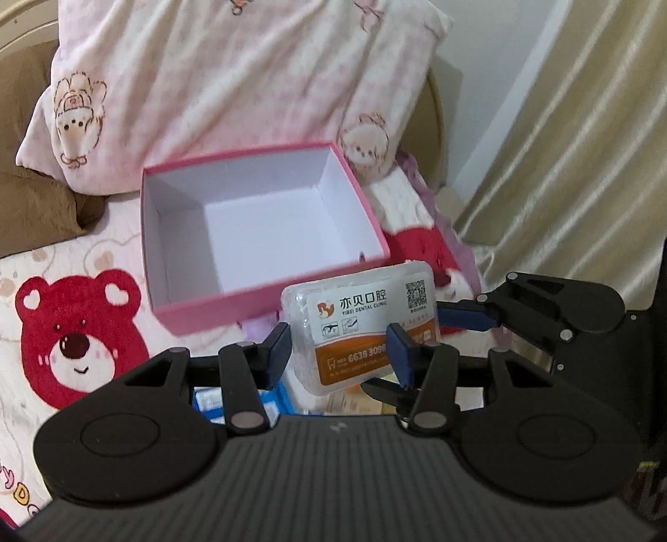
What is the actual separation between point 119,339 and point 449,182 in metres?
1.075

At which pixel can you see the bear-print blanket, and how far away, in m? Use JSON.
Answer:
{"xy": [79, 334], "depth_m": 0.311}

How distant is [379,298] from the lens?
164 millimetres

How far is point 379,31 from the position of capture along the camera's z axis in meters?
0.384

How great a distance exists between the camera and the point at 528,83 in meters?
0.690

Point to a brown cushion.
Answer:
(38, 209)

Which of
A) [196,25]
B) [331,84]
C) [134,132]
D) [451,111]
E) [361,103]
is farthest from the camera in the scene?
[451,111]

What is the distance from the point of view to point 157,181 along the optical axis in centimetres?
37.2

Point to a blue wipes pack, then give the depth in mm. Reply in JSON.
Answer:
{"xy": [209, 400], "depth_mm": 320}

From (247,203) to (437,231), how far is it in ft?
1.109

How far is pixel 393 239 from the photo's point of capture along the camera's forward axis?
52.2 cm

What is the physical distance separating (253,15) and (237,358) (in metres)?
0.432

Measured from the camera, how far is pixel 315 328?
0.486 feet

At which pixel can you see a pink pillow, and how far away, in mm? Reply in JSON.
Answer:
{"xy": [234, 84], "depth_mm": 374}

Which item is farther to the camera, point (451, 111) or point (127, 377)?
point (451, 111)

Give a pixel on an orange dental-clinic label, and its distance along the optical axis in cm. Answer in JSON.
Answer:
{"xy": [359, 309], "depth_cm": 15.9}

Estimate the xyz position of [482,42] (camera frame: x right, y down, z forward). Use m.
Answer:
(0.379, -0.557, 0.596)

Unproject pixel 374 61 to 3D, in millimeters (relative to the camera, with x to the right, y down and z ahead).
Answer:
(62, -311, 421)

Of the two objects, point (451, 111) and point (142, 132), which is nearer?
point (142, 132)

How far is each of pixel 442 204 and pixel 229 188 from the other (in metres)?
0.738

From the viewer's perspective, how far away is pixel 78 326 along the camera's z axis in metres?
0.315

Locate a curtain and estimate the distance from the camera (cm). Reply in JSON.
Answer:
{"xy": [563, 146], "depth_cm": 54.3}

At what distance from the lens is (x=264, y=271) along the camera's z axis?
1.431 feet
